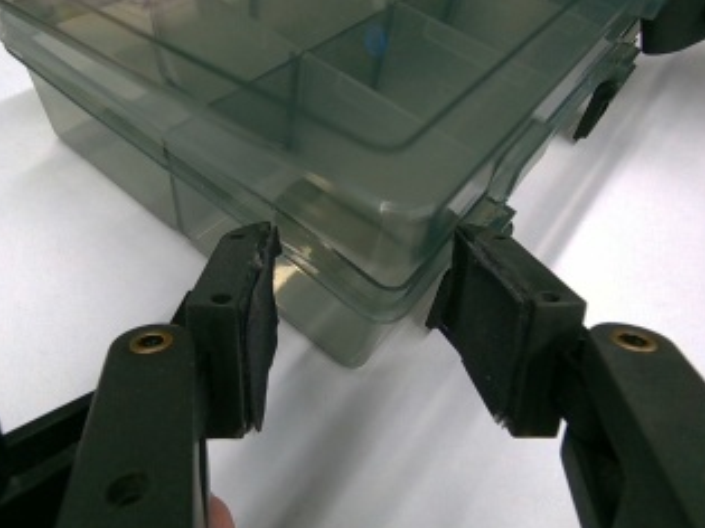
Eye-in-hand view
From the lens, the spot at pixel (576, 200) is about 18.3 centimeters away.
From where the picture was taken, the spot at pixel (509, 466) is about 11.9 centimeters away.
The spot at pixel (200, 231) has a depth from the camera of 12.2 centimeters.
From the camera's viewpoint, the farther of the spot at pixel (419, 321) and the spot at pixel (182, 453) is the spot at pixel (419, 321).
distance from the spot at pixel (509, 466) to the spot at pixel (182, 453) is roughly 9.3 centimeters
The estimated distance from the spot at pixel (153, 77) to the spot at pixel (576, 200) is 15.0 centimeters.
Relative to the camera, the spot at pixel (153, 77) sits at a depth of 10.2 centimeters.
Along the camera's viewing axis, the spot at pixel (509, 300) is 7.9 centimeters out.
